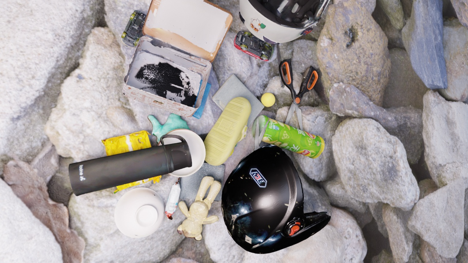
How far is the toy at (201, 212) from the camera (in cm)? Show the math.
Edges: (204, 176), (199, 240)
Real size parallel to the image plane: about 15.8 cm
Size in the image = sqrt((204 - 199)^2 + (240 - 176)^2) = 64 px
Focal length: about 340 px
Depth = focal length * real size / size in the image = 340 * 15.8 / 64 = 83.9 cm
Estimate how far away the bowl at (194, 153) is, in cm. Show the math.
Edges: (184, 129), (184, 177)
Real size parallel to the image plane: about 11.5 cm
Size in the image = 177 - 129 = 48 px
Depth = focal length * real size / size in the image = 340 * 11.5 / 48 = 81.5 cm
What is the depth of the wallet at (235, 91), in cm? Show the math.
Edges: (220, 86), (256, 117)
Real size parallel to the image plane: about 13.0 cm
Size in the image = sqrt((256 - 220)^2 + (117 - 86)^2) = 48 px
Depth = focal length * real size / size in the image = 340 * 13.0 / 48 = 92.1 cm
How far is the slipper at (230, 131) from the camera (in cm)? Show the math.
Edges: (248, 101), (208, 163)
Real size parallel to the image plane: about 19.2 cm
Size in the image = sqrt((248 - 208)^2 + (163 - 101)^2) = 74 px
Depth = focal length * real size / size in the image = 340 * 19.2 / 74 = 88.2 cm
